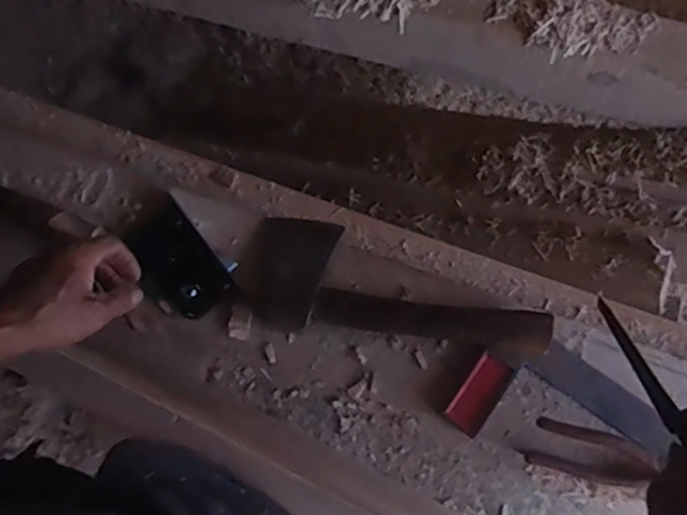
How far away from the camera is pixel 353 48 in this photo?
0.788m

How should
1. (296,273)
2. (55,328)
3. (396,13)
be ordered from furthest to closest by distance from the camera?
(396,13)
(296,273)
(55,328)

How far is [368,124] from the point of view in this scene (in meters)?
1.035

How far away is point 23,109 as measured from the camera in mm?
814

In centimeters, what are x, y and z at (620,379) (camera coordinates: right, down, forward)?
(26.2, 11.5, 62.2)

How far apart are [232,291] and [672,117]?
21.12 inches

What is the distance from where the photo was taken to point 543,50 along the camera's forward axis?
71.5 cm

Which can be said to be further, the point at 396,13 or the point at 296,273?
the point at 396,13

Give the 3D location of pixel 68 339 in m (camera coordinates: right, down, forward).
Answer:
(-0.211, 0.063, 0.518)

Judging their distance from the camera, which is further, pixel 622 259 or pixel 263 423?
pixel 263 423

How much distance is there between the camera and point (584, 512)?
1.248 meters

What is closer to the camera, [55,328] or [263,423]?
[55,328]

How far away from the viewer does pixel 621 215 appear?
835mm

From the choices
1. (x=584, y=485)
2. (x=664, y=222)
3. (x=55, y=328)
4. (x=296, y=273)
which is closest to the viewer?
(x=55, y=328)

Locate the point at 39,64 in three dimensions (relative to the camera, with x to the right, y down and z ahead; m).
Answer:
(-0.650, -0.413, 1.442)

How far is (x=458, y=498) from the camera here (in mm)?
1278

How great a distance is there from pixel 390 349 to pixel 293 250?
0.137 meters

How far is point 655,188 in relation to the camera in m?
0.800

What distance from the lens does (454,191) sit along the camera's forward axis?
0.944 metres

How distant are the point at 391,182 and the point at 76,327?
0.576 meters

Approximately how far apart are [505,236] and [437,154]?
161 millimetres

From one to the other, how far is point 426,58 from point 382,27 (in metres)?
0.070

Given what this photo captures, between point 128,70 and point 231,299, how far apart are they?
0.887 meters
